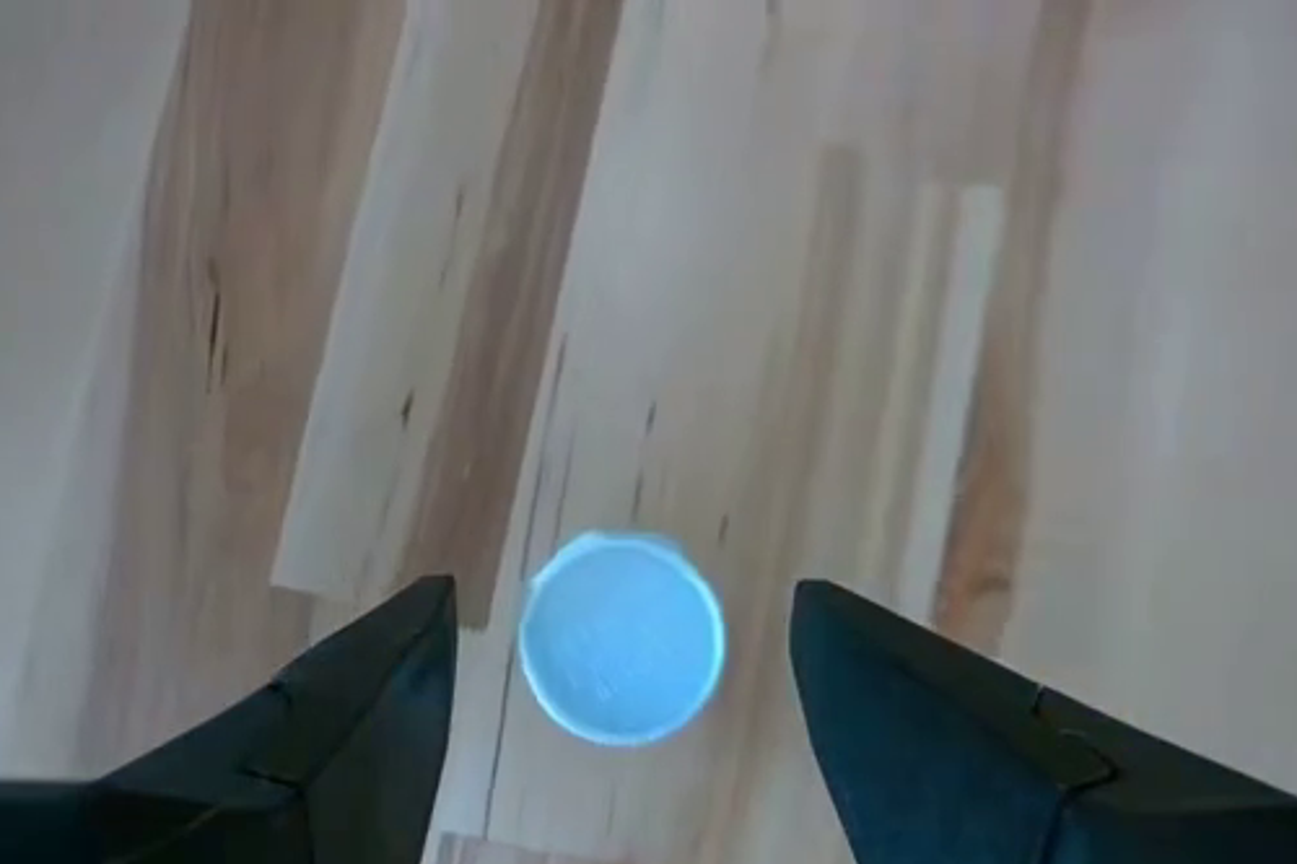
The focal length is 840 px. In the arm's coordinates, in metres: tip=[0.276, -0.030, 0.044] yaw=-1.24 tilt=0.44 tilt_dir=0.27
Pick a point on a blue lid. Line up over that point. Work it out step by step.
Blue lid: at (621, 636)
Going straight down, the gripper lands at: (640, 620)
Error right in the picture ≈ -0.003 m
Error up in the picture ≈ -0.002 m
Picture right, in the arm's axes = (cos(yaw), sin(yaw)) = (cos(-1.24), sin(-1.24)) = (0.325, -0.946)
Picture up, in the arm's axes = (-sin(yaw), cos(yaw)) = (0.946, 0.325)
Move = error right × picture right + error up × picture up = -0.003 × (0.325, -0.946) + (-0.002) × (0.946, 0.325) = (-0.003, 0.002) m
Target = tip + move = (0.276, -0.030) + (-0.003, 0.002) = (0.273, -0.028) m
Distance to move = √((-0.003)² + 0.002²) = 0.004 m
Lined up before moving (within 0.02 m)? 0.004 < 0.02, so yes
